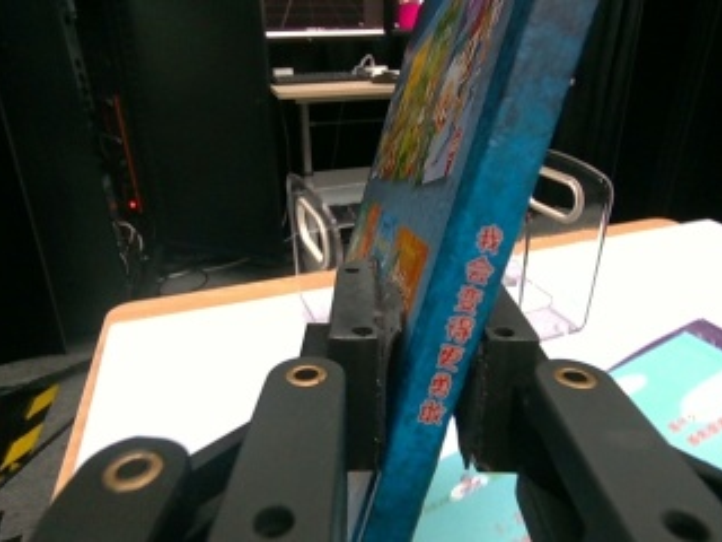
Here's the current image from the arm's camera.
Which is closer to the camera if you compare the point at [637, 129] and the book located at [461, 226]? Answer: The book located at [461, 226].
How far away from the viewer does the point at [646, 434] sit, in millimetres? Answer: 60 millimetres.
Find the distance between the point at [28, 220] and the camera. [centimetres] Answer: 118.3 centimetres.
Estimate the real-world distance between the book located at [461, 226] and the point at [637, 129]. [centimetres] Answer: 170.9 centimetres.
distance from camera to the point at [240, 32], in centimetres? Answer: 152.5 centimetres.
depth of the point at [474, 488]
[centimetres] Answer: 28.3 centimetres.
